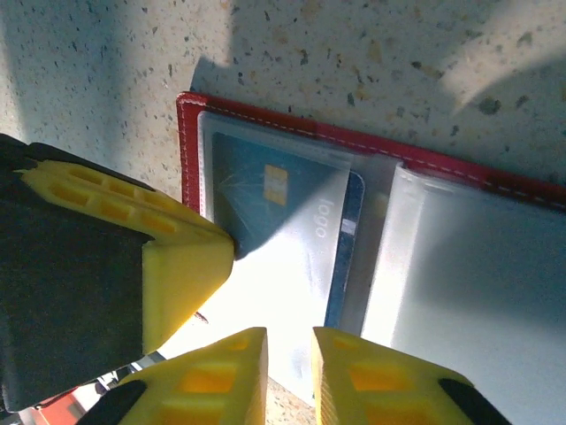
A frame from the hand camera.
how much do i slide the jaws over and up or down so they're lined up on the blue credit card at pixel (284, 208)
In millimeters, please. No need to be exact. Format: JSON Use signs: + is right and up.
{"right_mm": -2, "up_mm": 28}
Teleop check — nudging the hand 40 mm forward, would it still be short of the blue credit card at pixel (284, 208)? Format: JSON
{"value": false}
